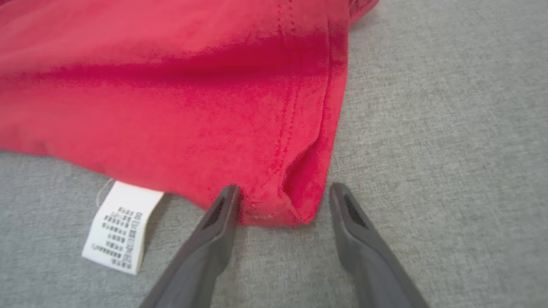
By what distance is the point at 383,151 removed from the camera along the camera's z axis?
0.349ft

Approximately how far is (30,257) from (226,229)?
3.83 inches

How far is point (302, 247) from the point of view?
3.70 inches

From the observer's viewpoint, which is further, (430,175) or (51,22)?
(51,22)

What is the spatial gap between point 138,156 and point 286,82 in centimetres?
7.7

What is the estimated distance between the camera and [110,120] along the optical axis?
14.3 cm

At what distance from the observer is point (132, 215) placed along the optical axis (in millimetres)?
113

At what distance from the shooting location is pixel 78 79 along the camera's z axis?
16.0 centimetres

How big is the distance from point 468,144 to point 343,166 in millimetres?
48

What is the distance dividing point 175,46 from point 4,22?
0.577 ft

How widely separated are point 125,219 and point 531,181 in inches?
6.06

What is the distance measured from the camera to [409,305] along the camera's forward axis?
5.6cm

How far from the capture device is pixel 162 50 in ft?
0.46

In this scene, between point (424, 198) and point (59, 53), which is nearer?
point (424, 198)

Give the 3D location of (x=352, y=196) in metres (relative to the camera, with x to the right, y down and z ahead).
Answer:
(0.028, 0.016, 0.095)

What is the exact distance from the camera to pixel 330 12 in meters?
0.12

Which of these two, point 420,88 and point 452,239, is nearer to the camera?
point 452,239

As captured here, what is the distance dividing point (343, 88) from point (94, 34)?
0.468 feet

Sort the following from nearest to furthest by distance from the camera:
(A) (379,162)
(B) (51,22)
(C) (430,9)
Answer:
1. (A) (379,162)
2. (C) (430,9)
3. (B) (51,22)

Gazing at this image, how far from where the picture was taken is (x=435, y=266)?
80 millimetres

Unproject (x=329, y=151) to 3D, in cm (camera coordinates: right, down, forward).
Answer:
(2.4, -0.1, 11.3)

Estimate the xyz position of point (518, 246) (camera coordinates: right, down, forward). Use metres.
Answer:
(0.078, 0.029, 0.076)

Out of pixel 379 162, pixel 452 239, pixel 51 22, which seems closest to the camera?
pixel 452 239
